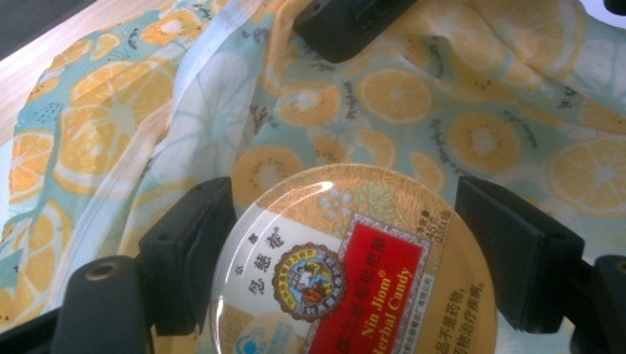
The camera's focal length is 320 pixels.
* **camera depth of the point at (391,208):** 73 millimetres
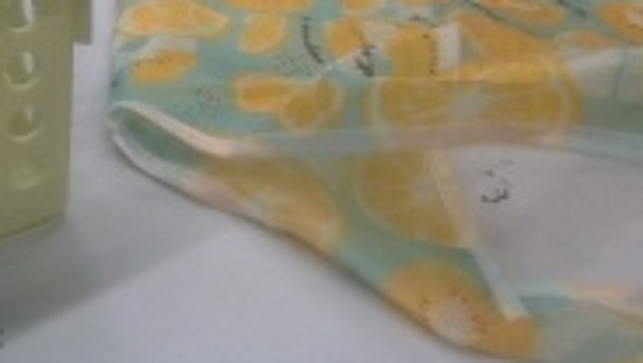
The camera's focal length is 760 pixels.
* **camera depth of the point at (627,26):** 410 millimetres
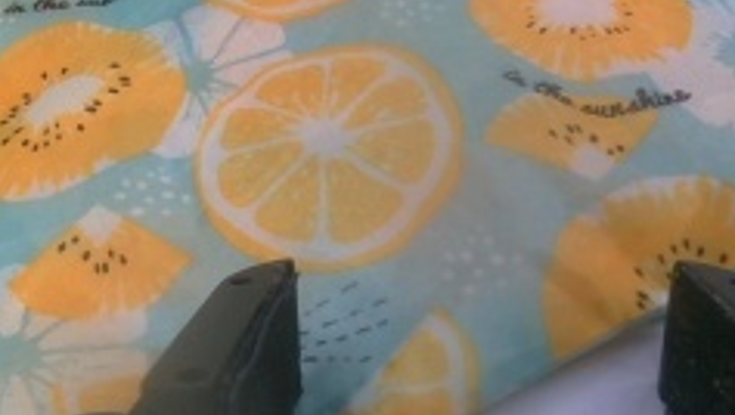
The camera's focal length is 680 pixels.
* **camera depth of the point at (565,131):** 123 millimetres
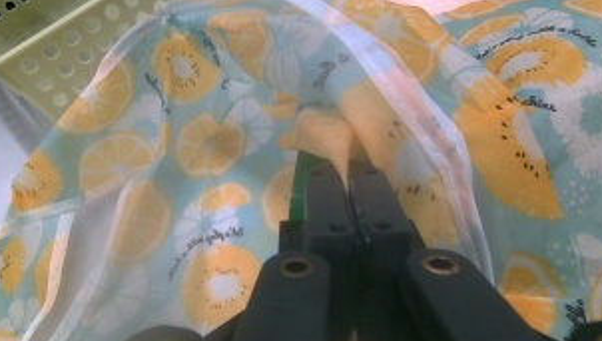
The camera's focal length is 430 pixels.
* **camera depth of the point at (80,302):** 239 millimetres
